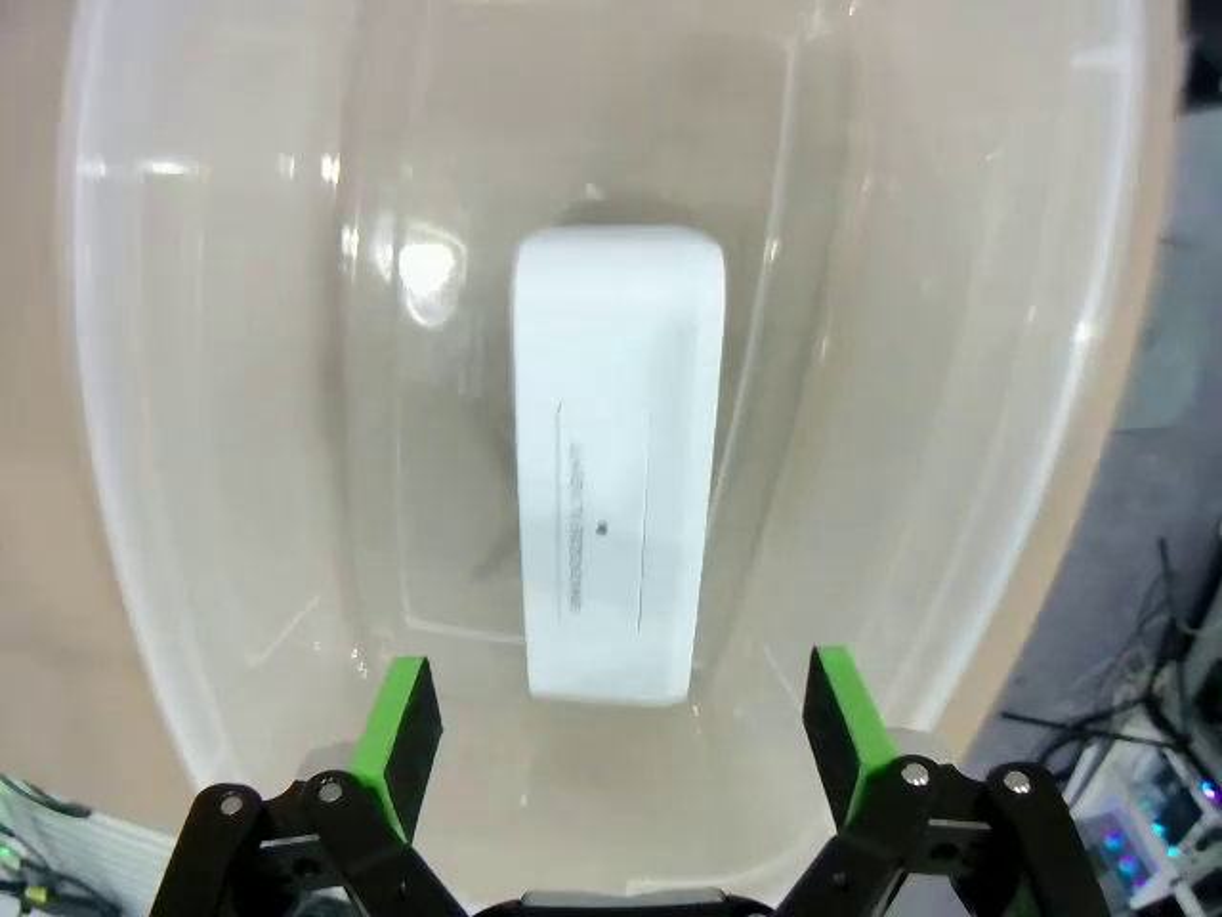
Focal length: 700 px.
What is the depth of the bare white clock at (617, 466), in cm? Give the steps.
True span ≈ 4.7 cm
Edge pixels: (516, 466), (711, 466)
Span in pixels = 711 - 516 = 195 px
Depth = focal length × true span / span in pixels = 700 × 4.7 / 195 = 16.9 cm
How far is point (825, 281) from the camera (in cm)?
21.7
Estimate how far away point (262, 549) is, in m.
0.26
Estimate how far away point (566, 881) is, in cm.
35.4
